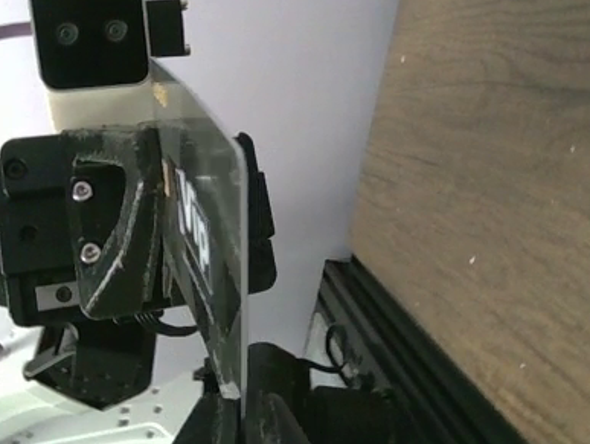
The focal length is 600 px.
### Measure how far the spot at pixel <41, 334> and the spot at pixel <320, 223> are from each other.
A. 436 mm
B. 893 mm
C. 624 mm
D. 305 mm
A

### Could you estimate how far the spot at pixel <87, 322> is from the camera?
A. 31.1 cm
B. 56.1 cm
A

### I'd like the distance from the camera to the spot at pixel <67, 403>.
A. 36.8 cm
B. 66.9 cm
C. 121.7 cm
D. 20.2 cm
A

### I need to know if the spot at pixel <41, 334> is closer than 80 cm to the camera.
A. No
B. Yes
B

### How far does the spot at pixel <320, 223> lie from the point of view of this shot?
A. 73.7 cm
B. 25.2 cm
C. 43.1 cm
A

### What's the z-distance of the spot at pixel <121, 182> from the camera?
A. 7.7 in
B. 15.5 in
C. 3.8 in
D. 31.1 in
A

